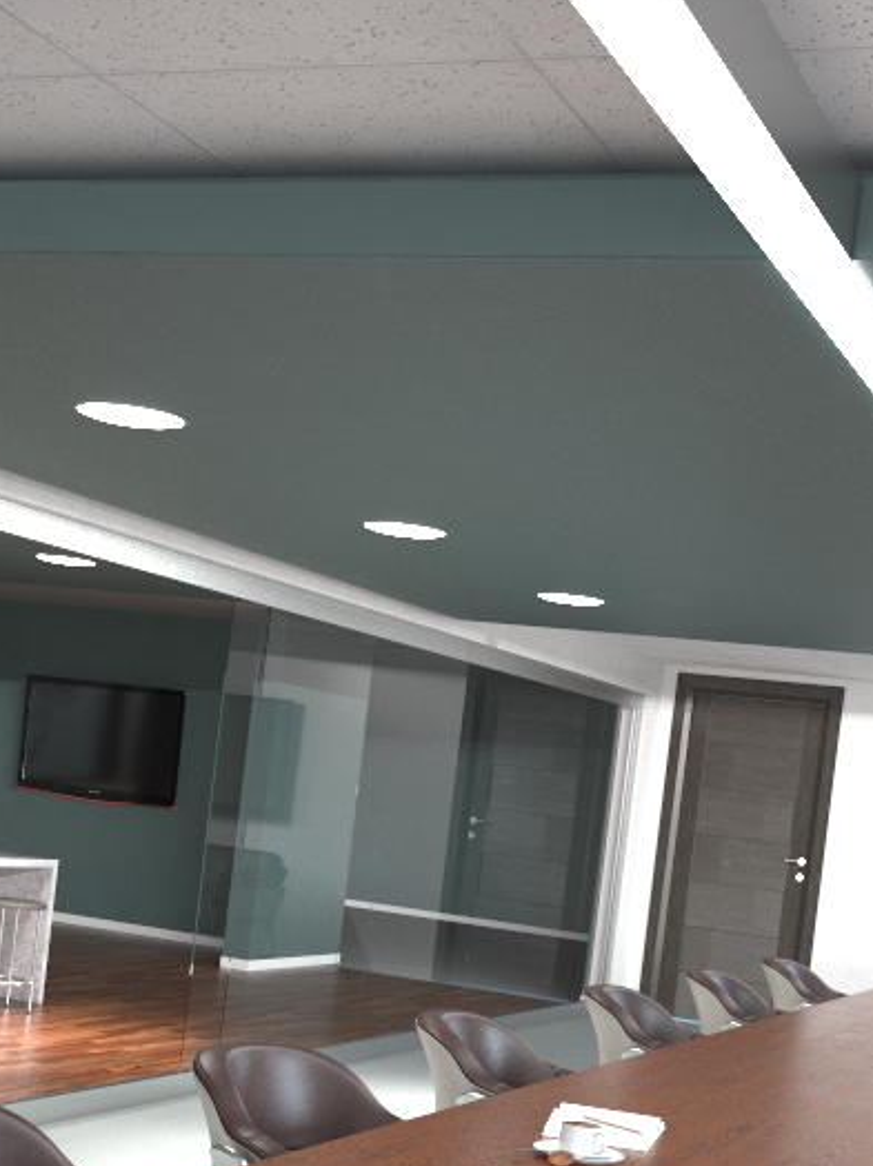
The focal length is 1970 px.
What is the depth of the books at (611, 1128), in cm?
343.5
